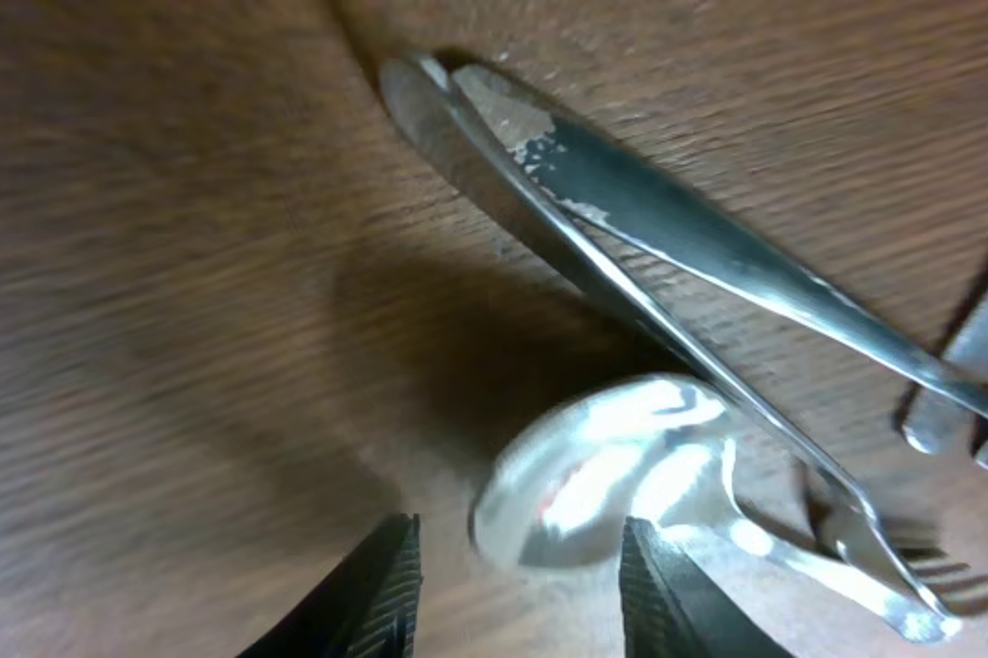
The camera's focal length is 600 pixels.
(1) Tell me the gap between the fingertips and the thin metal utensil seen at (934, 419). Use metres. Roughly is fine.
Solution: About 0.10 metres from the thin metal utensil seen at (934, 419).
